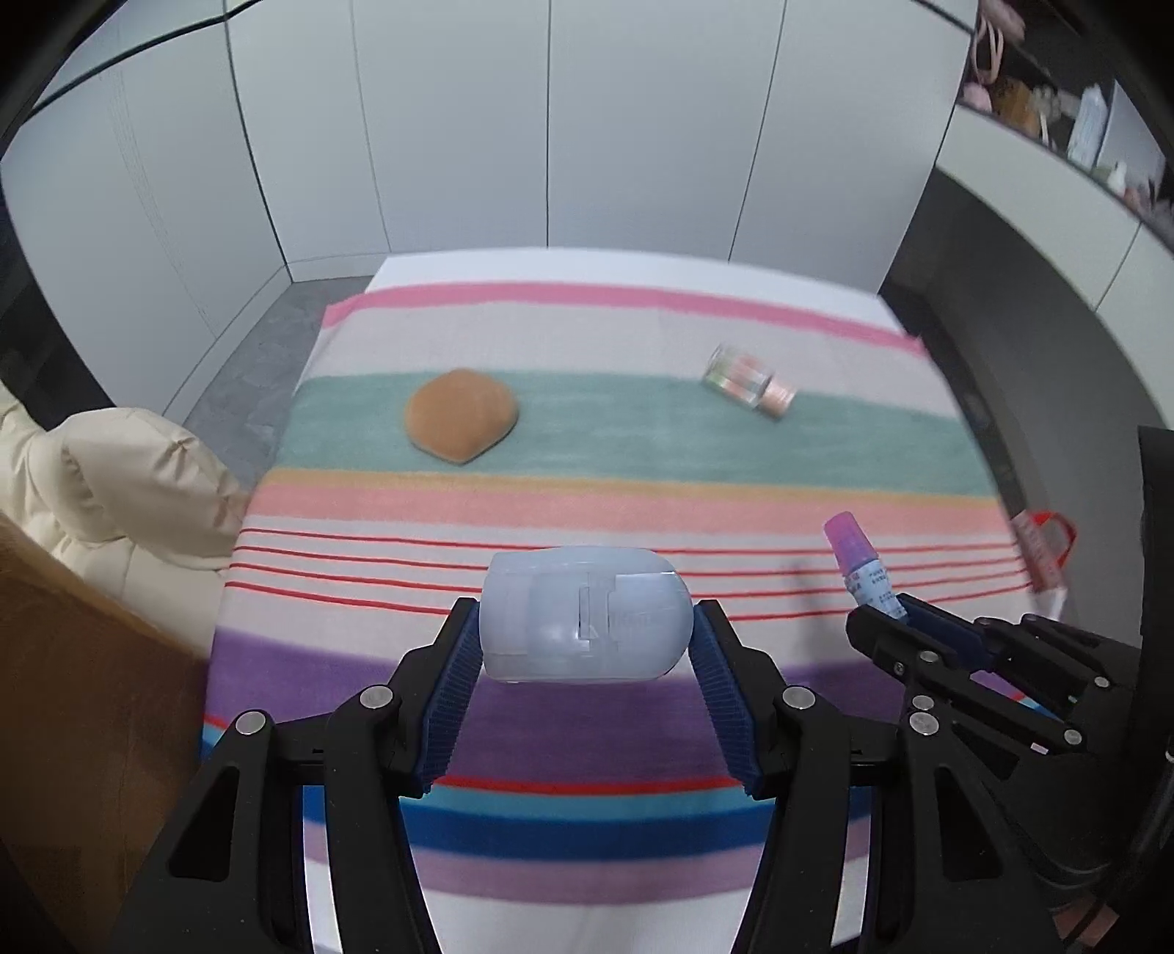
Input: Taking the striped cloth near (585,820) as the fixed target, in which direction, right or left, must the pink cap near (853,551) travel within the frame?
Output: left
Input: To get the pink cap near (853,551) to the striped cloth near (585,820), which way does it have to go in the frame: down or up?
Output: down
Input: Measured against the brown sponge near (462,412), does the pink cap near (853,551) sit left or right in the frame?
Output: right
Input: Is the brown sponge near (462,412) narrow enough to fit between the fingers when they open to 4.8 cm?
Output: No.
